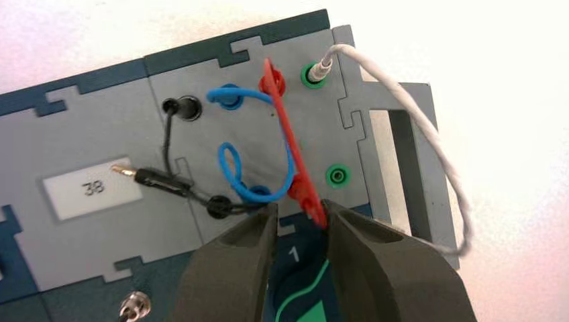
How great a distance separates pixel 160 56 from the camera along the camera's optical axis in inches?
5.82

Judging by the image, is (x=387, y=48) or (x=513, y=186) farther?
(x=513, y=186)

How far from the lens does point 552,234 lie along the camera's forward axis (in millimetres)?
274

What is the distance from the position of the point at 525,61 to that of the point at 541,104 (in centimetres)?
4.2

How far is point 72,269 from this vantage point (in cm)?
16.4

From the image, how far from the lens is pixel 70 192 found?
6.18 inches

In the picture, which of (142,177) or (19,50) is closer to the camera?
(142,177)

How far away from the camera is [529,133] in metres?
0.256

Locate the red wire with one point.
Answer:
[288, 137]

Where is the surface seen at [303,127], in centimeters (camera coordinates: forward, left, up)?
(15.8, -1.3, 1.9)

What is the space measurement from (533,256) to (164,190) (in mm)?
342

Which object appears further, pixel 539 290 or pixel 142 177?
pixel 539 290

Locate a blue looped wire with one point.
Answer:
(235, 168)

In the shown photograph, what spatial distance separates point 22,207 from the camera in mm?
157

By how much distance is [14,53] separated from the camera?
0.222 metres

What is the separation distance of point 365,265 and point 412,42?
8.65 inches

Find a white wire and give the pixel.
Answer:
[433, 141]

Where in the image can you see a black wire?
(167,142)

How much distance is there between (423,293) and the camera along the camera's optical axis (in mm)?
70

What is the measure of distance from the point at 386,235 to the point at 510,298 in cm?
29.5

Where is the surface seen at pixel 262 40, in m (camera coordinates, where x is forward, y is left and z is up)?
(0.150, 0.010, 0.064)
